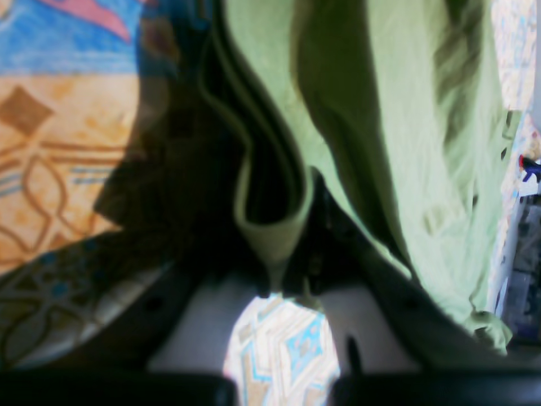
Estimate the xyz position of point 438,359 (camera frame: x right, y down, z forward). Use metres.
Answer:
(0.030, 0.028, 0.052)

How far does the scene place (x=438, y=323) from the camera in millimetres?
60

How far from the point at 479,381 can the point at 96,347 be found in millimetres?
62

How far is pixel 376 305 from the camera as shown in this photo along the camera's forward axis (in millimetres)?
64

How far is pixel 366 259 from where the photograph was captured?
7.8 cm

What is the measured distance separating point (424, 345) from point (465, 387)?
0.015m

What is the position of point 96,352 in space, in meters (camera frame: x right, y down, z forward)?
(-0.030, 0.026, 0.055)

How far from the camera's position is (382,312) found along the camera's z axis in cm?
6.2

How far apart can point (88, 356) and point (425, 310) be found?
0.065m

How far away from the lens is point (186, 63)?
10.9 centimetres

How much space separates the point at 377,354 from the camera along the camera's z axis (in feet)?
0.213

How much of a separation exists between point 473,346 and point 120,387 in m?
0.060

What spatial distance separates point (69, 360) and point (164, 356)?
0.050ft

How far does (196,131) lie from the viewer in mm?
113

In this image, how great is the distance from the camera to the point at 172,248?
0.380ft

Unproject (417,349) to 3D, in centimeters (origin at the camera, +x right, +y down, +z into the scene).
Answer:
(2.7, 2.7, 5.4)

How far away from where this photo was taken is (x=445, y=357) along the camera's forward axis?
52 millimetres
